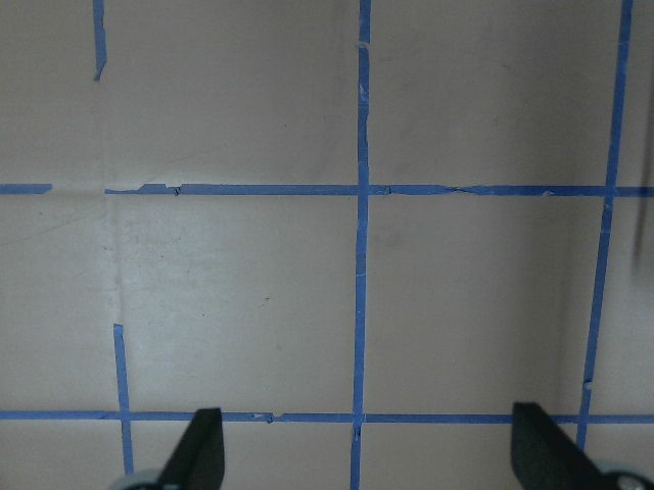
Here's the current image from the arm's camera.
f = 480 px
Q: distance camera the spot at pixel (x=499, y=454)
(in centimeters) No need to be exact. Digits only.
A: 51
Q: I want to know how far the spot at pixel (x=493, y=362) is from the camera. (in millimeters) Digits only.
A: 493
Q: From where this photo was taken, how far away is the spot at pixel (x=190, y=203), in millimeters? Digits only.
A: 464
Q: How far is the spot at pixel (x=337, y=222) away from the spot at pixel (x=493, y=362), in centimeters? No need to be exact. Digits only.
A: 22
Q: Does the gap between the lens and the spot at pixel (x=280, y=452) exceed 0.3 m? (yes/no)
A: yes
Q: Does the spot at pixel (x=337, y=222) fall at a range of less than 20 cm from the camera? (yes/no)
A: no
